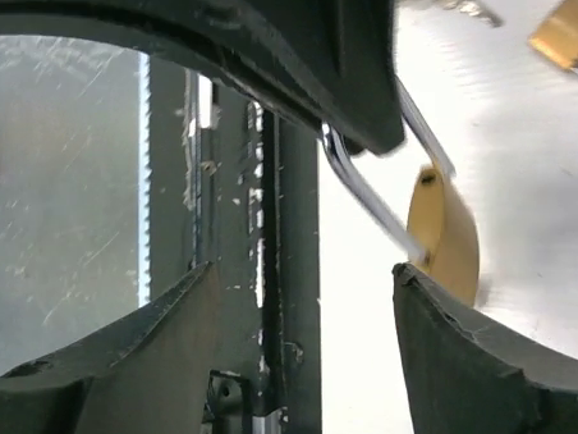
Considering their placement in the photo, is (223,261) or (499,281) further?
(223,261)

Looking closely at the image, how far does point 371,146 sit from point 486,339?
8.5 centimetres

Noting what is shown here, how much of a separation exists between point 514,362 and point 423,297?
38mm

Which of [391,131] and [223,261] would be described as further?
[223,261]

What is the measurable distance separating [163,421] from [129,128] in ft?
1.22

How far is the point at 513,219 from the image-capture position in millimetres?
260

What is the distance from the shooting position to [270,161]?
35.9 cm

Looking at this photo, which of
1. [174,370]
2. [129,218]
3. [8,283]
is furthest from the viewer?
[8,283]

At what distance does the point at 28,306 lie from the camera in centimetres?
51.1

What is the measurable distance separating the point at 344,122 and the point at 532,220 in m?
0.16

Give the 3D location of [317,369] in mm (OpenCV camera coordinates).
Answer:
(20, 106, 346)

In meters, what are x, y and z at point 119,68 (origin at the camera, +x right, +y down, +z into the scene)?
(-0.147, -0.129, 0.439)

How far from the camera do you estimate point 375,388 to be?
303 mm

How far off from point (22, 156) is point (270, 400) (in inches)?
14.39

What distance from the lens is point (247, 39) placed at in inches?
4.70

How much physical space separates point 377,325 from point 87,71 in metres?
0.35

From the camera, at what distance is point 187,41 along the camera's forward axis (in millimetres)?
127

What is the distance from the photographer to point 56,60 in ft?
1.62

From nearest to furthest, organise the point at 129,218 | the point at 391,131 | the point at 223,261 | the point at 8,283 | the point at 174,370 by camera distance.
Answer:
the point at 174,370
the point at 391,131
the point at 223,261
the point at 129,218
the point at 8,283

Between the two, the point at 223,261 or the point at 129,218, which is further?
the point at 129,218

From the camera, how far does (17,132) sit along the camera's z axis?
20.87 inches

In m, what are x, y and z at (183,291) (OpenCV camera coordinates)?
(-0.025, 0.017, 0.118)

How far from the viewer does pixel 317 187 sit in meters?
0.34
